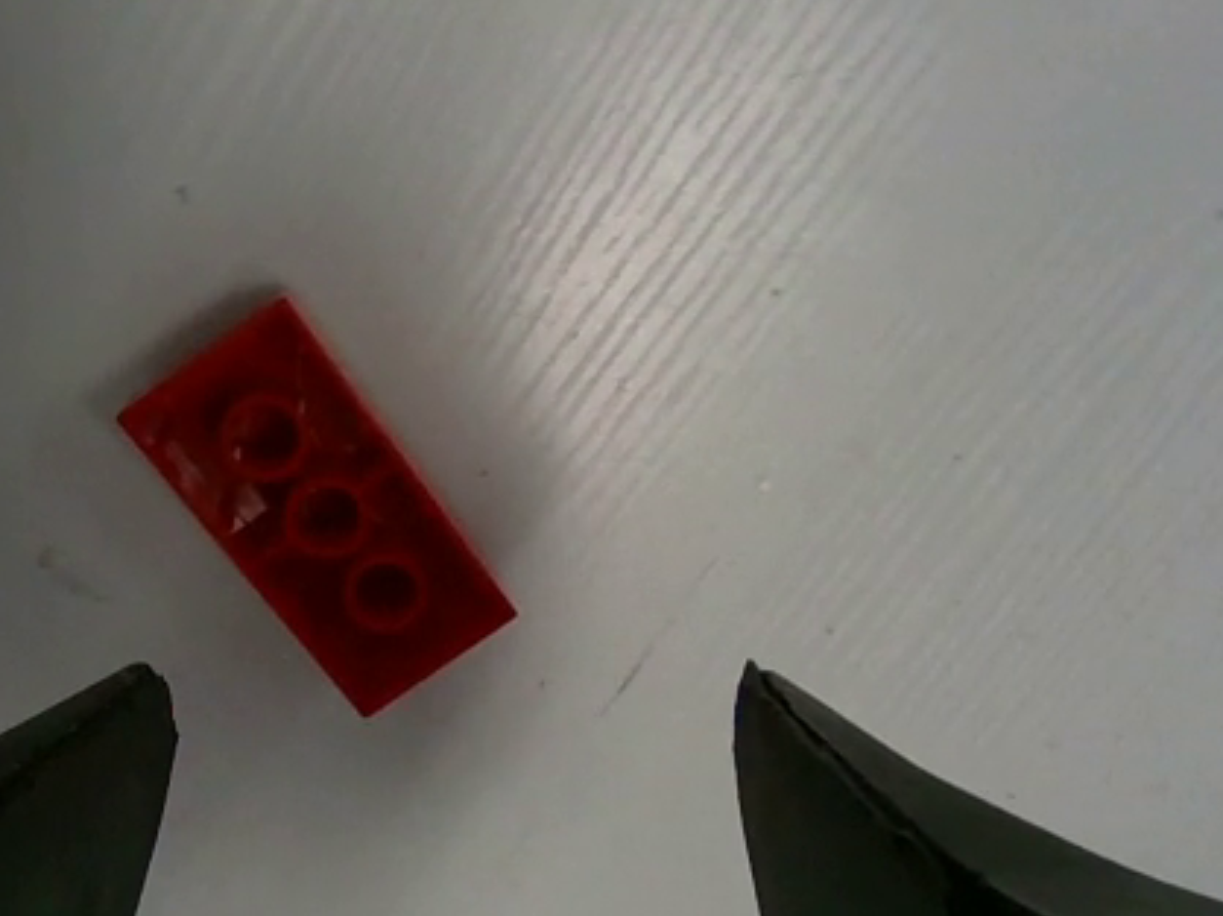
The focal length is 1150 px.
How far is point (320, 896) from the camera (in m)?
0.232
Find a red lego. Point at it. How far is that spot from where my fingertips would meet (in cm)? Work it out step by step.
Where the fingertips would meet: pixel (450, 686), depth ≈ 14.9 cm
Red lego: pixel (258, 431), depth ≈ 18.0 cm
Forward = object depth - fingertip depth = 18.0 - 14.9 = 3.1 cm
Right of the fingertips ≈ -3.1 cm
Down from the fingertips ≈ -3.6 cm
Total distance = sqrt(forward^2 + right^2 + down^2) = sqrt(3.1^2 + (-3.1)^2 + (-3.6)^2) = 5.7 cm
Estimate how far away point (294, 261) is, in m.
0.191
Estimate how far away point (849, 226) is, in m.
0.202
